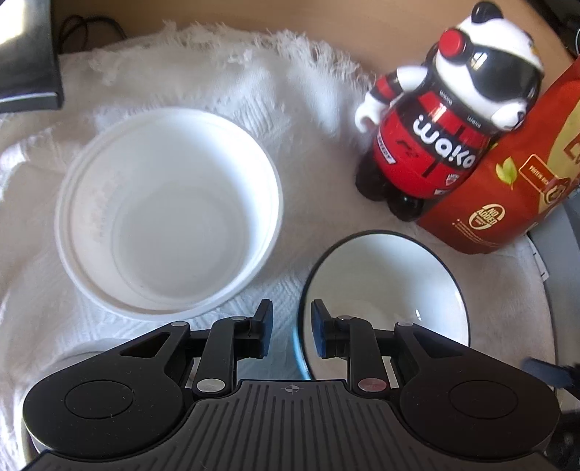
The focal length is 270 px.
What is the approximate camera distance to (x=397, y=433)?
42 millimetres

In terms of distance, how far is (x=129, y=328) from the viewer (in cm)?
18.0

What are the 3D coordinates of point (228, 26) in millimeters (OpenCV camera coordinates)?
(-62, -212, 211)

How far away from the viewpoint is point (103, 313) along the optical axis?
6.98 inches

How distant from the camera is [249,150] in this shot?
17.8cm

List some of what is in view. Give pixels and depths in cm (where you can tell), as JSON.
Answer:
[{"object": "dark slab", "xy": [23, 53]}, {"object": "white cloth", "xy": [217, 79], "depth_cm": 22.8}, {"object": "panda-shaped red bottle", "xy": [437, 137], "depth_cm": 18.8}, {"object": "larger white plastic bowl", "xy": [170, 218], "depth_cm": 22.4}, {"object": "red egg bag", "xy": [528, 174]}]

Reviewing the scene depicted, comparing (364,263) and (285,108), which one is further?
(285,108)

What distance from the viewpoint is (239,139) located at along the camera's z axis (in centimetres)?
17.9

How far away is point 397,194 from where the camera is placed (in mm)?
288

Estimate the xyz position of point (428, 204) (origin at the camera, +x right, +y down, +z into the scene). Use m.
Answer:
(0.156, -0.035, 0.279)

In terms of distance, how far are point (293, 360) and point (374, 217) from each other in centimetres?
17.0

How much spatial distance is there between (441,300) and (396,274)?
0.043m

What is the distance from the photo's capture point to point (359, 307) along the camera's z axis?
197 millimetres

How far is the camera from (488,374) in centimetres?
5.3

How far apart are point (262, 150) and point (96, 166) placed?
0.120 meters

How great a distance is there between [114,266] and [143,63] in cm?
18.8

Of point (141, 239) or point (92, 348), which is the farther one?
point (141, 239)

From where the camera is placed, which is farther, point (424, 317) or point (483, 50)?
point (424, 317)
